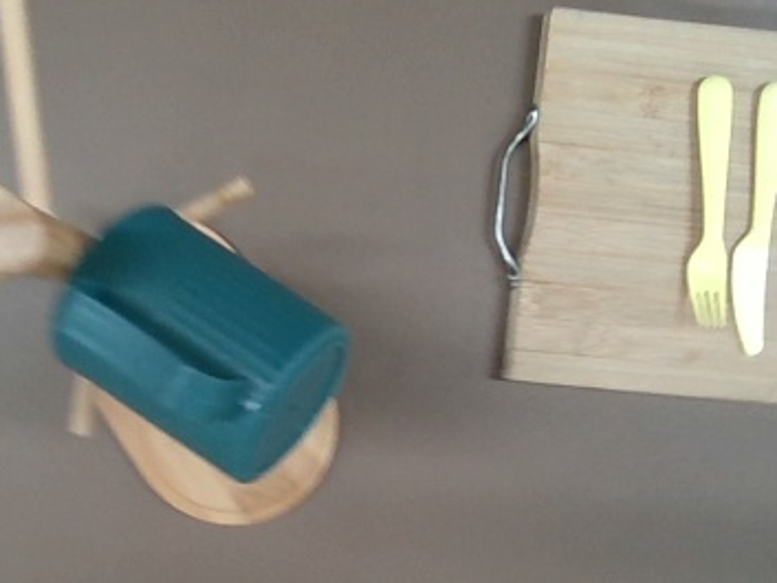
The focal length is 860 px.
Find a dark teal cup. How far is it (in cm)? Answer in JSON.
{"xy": [168, 320], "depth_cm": 31.1}
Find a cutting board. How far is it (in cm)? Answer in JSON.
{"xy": [599, 306], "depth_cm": 55.7}
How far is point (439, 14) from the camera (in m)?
0.552
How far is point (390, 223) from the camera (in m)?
0.566
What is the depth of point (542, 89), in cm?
54.2
